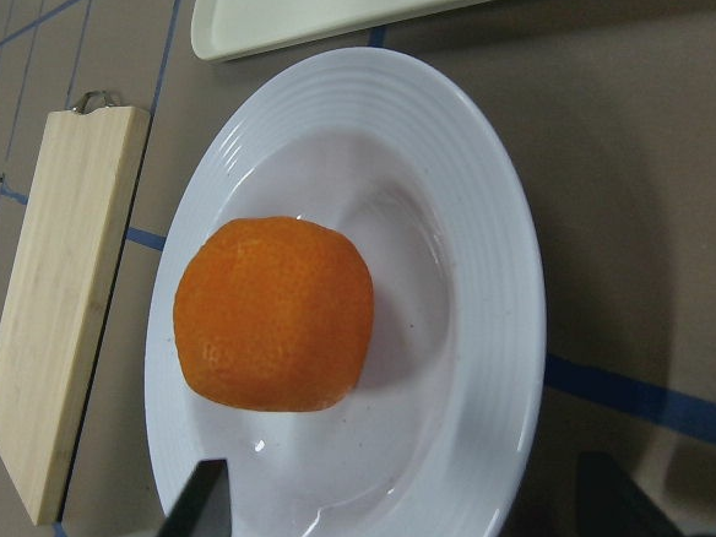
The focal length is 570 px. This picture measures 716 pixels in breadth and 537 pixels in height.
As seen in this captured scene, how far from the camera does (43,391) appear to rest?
1.528ft

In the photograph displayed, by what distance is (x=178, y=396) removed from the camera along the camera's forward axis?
276 millimetres

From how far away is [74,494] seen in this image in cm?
42.7

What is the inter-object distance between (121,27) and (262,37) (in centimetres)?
26.9

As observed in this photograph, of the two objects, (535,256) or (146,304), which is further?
(146,304)

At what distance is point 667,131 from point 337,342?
0.12 meters

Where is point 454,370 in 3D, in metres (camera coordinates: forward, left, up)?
(0.165, -0.028, -0.030)

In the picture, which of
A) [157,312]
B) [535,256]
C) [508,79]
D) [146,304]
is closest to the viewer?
[535,256]

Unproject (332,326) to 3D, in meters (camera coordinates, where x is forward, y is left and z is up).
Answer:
(0.186, 0.008, -0.019)

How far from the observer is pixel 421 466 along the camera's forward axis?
170 mm

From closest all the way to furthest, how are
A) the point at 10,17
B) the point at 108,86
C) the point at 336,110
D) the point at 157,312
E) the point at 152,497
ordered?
1. the point at 336,110
2. the point at 157,312
3. the point at 152,497
4. the point at 108,86
5. the point at 10,17

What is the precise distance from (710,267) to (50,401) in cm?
46.5

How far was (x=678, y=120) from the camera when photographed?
0.15 metres

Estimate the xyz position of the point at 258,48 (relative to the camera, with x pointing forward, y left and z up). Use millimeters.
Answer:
(312, 55, 122)

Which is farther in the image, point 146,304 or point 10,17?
point 10,17

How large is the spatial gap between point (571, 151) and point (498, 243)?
4.6 centimetres

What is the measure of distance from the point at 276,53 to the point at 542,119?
0.591ft

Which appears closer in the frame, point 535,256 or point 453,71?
point 535,256

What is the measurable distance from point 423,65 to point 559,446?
0.12 metres

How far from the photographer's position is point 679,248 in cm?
14.9

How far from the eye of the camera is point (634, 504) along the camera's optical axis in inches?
4.66

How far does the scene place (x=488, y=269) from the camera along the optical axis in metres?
0.16

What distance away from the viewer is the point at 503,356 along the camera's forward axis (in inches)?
5.85
